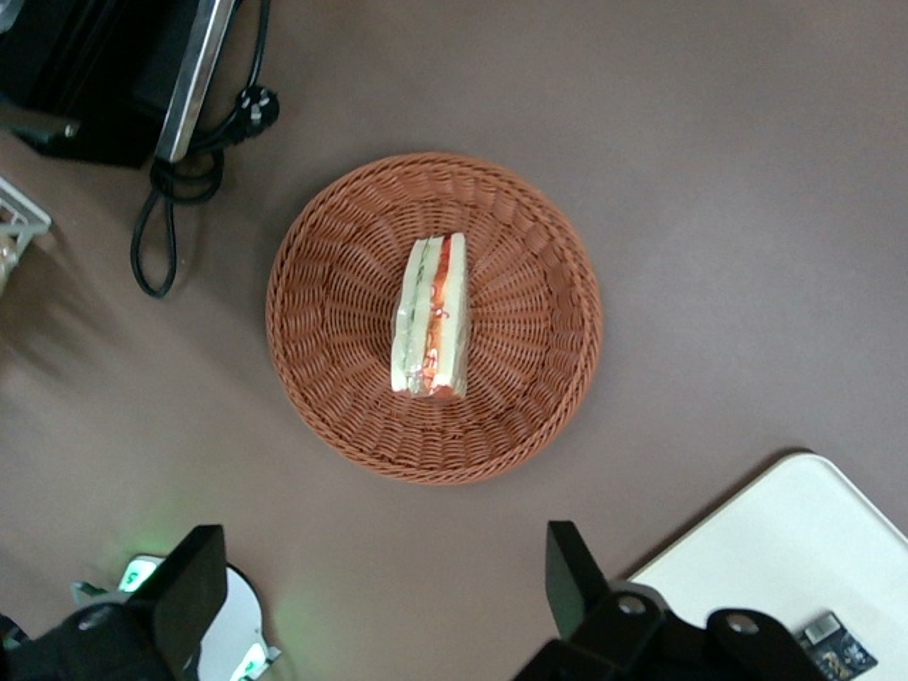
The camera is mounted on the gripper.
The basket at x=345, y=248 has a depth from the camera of 51.2 centimeters.
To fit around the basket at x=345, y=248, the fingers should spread 29.1 centimeters.
